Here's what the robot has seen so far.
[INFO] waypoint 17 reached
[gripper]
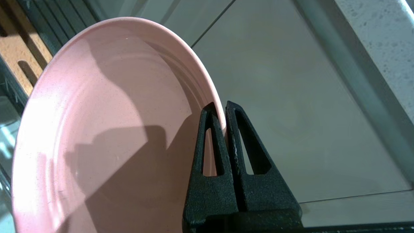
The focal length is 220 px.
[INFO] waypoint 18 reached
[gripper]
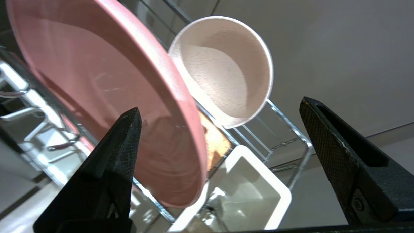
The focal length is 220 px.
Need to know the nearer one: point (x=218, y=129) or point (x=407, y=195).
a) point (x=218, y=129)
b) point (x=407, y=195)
b

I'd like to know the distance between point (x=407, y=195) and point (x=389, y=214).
8 mm

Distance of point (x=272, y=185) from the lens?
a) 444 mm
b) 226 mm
b

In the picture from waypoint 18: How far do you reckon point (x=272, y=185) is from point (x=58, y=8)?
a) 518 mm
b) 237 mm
b

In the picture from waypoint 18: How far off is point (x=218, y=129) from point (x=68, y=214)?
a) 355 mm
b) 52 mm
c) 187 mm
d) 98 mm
c

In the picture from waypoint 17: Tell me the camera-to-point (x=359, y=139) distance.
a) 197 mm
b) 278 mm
b

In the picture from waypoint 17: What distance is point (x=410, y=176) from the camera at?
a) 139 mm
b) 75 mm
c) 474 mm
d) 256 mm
d

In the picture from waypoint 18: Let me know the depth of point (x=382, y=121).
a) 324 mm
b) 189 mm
a

